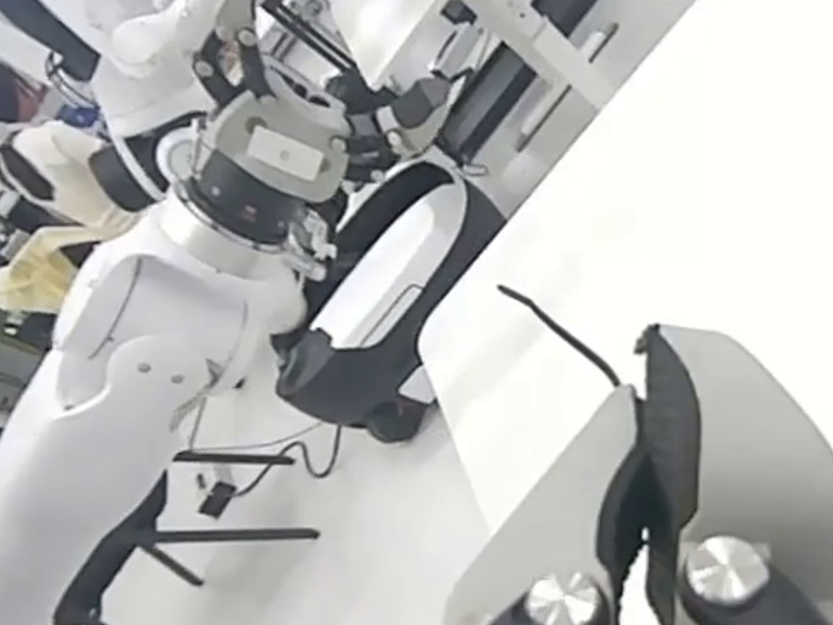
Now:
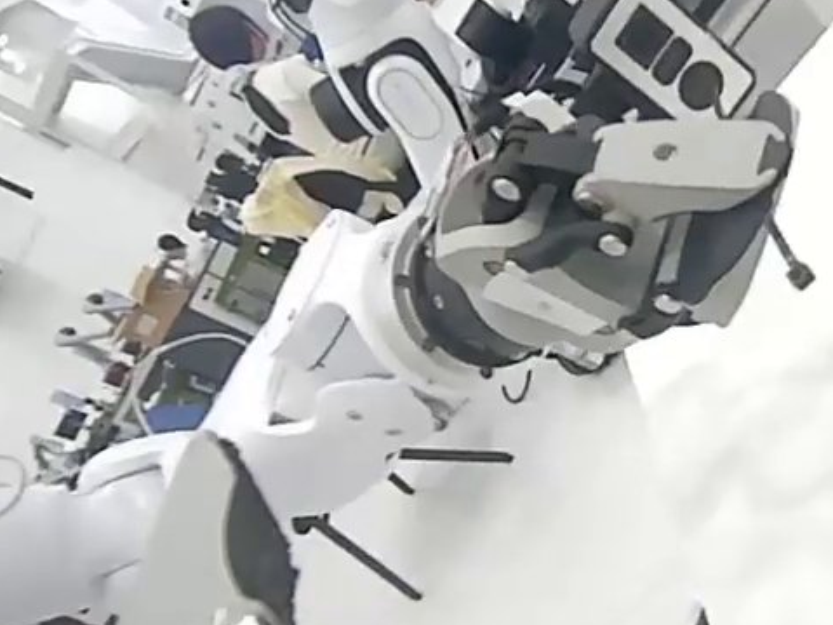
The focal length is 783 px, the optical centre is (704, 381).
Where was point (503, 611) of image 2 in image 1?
out of view
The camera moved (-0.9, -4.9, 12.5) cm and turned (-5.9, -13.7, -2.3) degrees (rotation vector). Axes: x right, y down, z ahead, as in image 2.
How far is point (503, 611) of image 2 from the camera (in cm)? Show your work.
Match in image 1: out of view, so can't triangulate
Depth ≈ 197.8 cm
